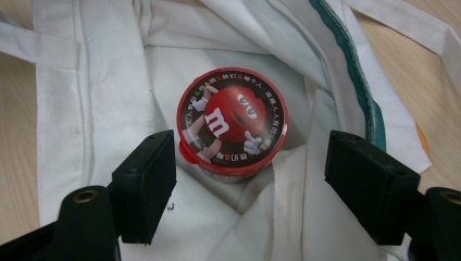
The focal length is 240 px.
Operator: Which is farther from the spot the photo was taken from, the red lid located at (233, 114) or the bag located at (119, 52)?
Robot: the bag
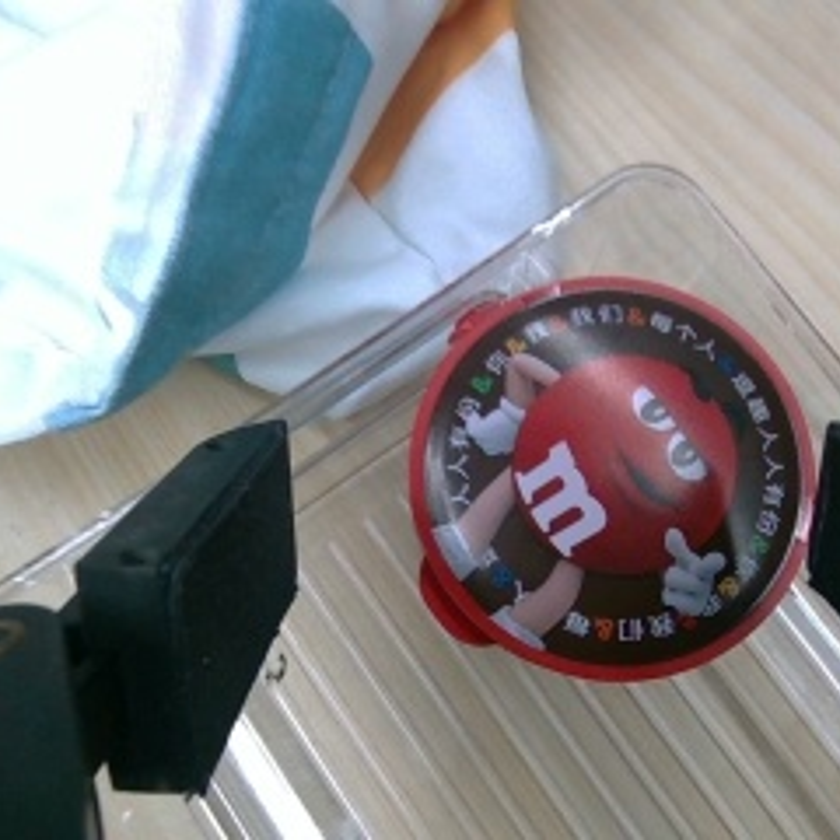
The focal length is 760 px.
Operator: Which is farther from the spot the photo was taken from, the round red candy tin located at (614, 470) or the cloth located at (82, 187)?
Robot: the cloth
